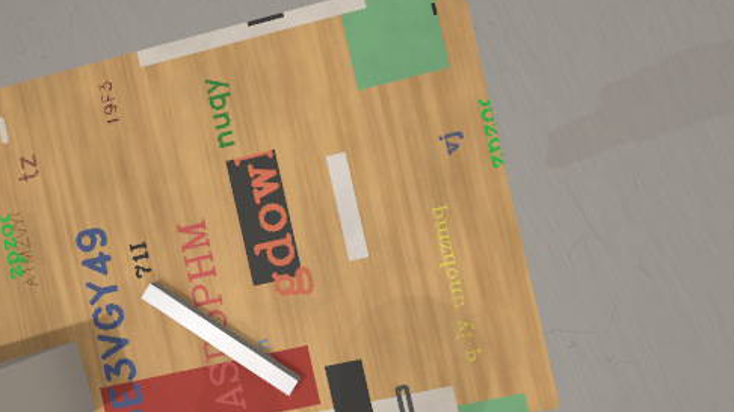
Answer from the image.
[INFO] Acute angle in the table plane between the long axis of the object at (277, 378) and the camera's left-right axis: 32 deg
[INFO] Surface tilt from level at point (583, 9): 0 deg
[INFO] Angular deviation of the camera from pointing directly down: 8 deg
